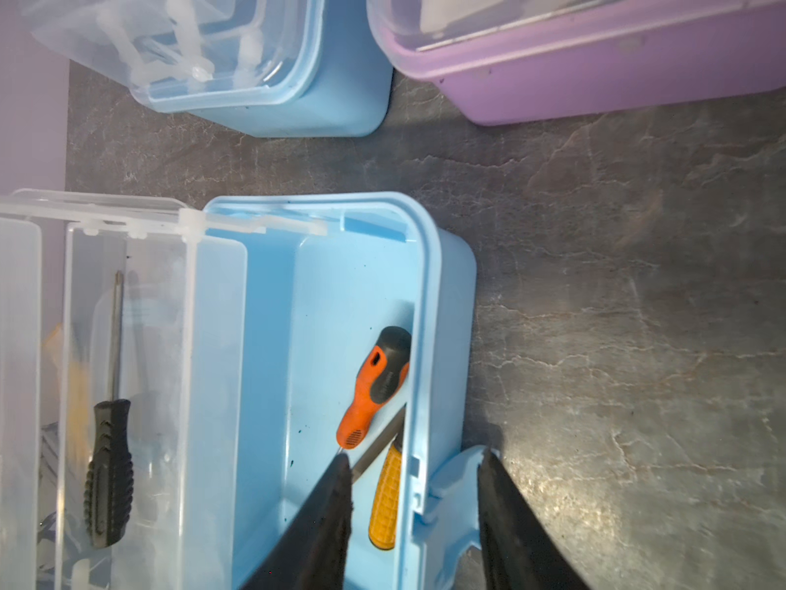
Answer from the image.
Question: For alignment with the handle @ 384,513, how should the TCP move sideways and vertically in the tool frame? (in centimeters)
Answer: The move is 1.5 centimeters left and 10.2 centimeters down.

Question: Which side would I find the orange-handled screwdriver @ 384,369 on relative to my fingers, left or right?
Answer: That's left.

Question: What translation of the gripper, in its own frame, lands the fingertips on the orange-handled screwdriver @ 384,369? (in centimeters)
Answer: In the gripper's own frame, the offset from the fingertips to the orange-handled screwdriver @ 384,369 is 1.4 centimeters left, 2.5 centimeters down and 7.4 centimeters forward.

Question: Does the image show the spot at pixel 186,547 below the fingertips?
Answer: Yes.

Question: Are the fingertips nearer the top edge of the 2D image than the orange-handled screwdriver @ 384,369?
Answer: No.

